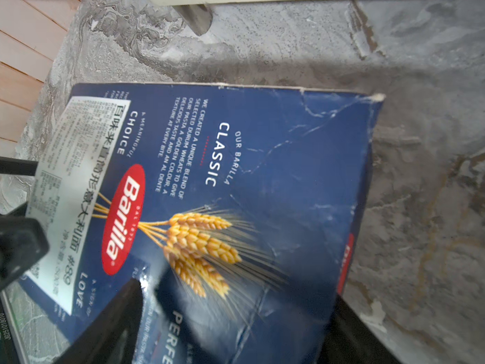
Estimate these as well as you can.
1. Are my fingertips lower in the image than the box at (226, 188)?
yes
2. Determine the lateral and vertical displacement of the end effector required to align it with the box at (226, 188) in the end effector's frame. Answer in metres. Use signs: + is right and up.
(0.001, 0.036)
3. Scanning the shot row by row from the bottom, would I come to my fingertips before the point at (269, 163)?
yes
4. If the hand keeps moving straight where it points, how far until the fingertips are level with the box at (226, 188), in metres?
0.016
